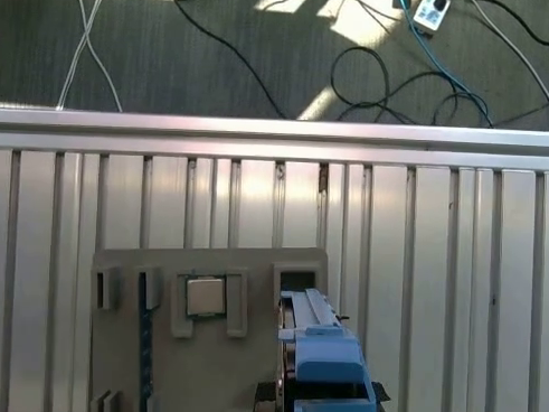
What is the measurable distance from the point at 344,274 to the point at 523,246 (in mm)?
167

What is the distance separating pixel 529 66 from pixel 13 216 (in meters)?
1.365

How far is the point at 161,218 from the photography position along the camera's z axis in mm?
404

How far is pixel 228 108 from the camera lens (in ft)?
4.158

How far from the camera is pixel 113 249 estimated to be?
402 mm

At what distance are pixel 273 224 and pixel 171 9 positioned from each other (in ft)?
3.603

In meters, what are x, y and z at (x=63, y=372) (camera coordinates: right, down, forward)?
(-0.190, 0.149, 0.393)

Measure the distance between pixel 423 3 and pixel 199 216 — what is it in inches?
45.25

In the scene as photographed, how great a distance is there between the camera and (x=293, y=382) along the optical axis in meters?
0.122

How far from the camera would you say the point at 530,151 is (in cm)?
40.4

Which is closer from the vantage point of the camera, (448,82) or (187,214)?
(187,214)

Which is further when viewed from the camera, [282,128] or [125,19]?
[125,19]

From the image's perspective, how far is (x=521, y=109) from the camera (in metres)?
1.266

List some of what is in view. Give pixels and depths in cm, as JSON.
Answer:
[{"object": "flat grey holder plate", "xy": [122, 350], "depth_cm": 38.6}, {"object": "small square silver chip", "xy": [204, 295], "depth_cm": 38.0}]

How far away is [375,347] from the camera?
39.2 cm

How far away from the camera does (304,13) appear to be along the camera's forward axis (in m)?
1.285

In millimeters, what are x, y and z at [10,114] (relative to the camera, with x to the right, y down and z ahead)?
(-240, -83, 413)
